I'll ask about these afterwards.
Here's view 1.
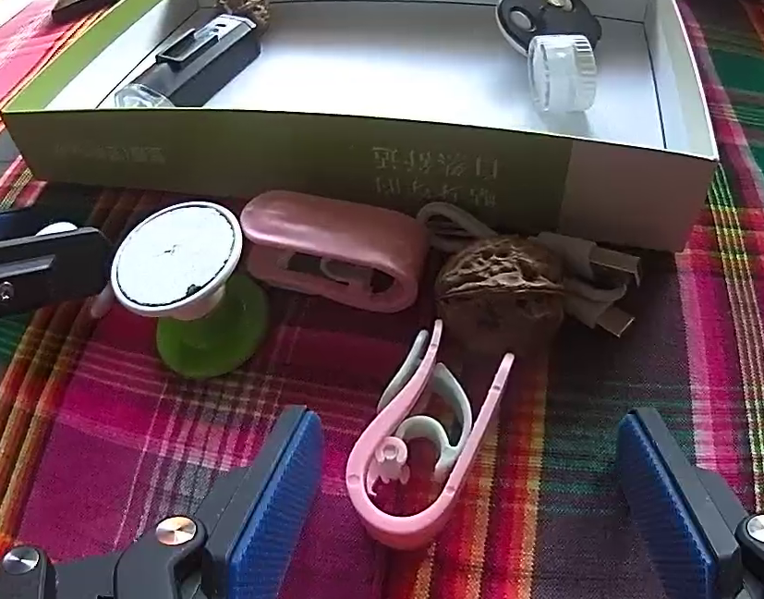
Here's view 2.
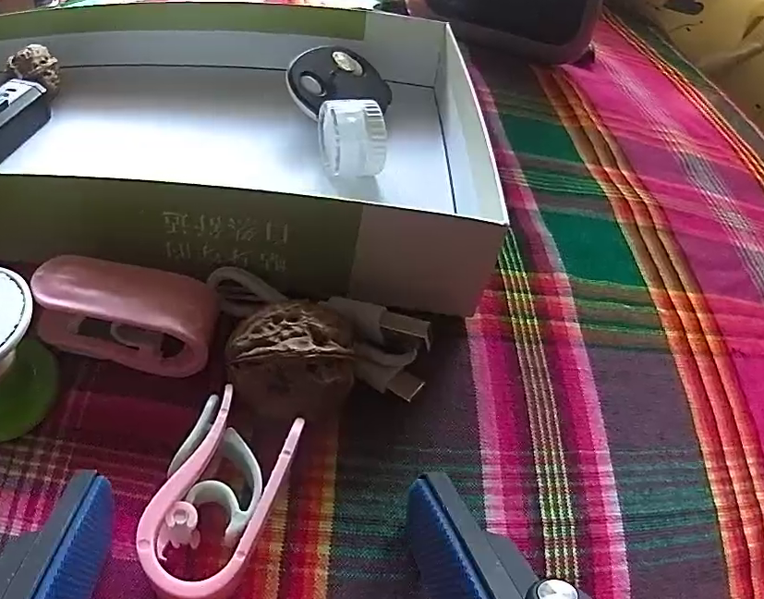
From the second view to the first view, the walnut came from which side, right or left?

Left

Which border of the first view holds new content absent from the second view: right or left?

Left

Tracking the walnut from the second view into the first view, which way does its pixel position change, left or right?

Right

